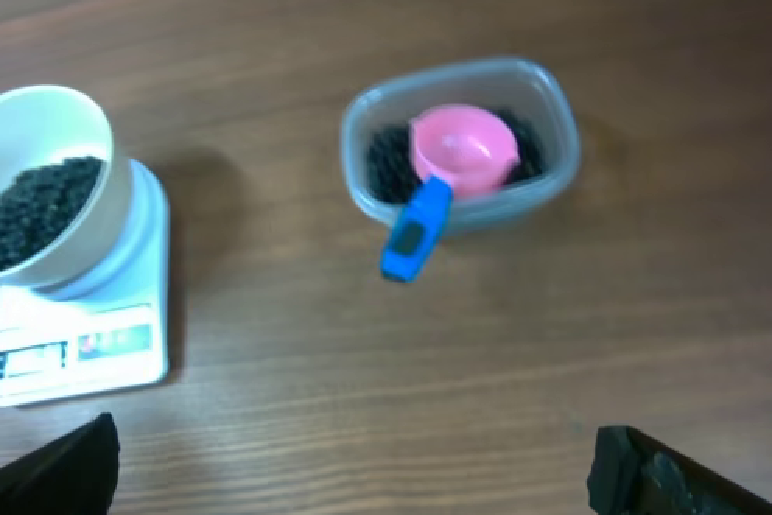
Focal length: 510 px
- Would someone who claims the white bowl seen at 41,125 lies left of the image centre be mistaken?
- no
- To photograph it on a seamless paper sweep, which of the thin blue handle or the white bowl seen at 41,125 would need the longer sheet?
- the white bowl
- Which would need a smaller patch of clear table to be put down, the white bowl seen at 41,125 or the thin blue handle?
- the thin blue handle
